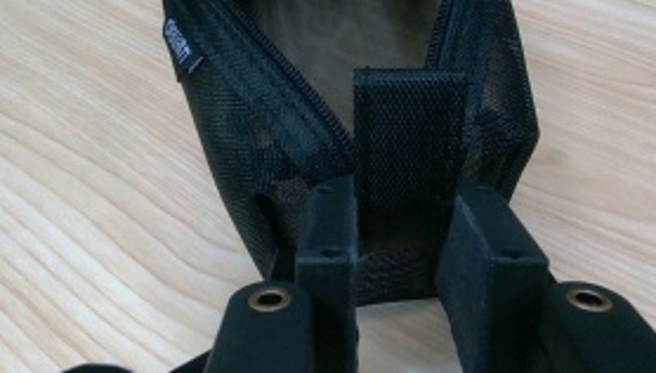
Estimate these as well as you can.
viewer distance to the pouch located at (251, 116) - 9.3 cm.
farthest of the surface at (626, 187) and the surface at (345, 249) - The surface at (626, 187).
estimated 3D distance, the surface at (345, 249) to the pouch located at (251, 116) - 3.2 cm.
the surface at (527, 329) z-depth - 7.5 cm.
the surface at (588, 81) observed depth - 20.4 cm.
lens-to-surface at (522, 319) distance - 7.5 cm.
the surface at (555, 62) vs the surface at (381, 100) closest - The surface at (381, 100).
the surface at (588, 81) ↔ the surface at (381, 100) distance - 16.0 cm.
